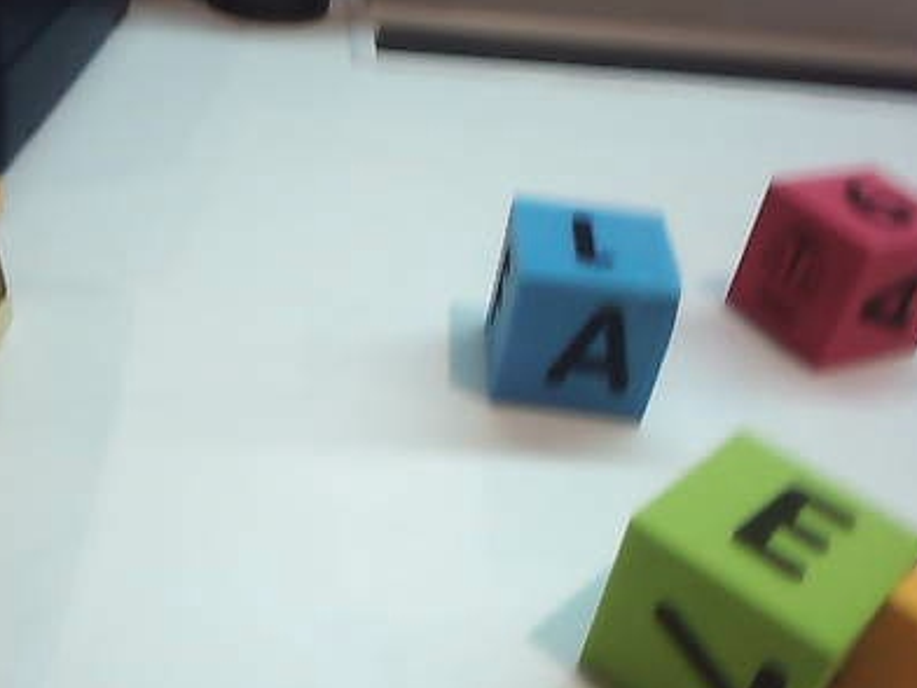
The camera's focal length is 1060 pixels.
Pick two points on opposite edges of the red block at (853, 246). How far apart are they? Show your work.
Actual size: about 7.5 cm
Edges: (800, 353), (888, 178)
Size in the image = sqrt((888 - 800)^2 + (353 - 178)^2) = 196 px
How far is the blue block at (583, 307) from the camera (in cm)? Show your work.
Actual size: about 6.7 cm
Edges: (569, 409), (597, 209)
Size in the image = sqrt((597 - 569)^2 + (409 - 209)^2) = 202 px
Depth = focal length * actual size / size in the image = 1060 * 6.7 / 202 = 35.2 cm
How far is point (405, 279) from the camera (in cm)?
40.8
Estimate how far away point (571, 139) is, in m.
0.527
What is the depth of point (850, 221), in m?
0.367
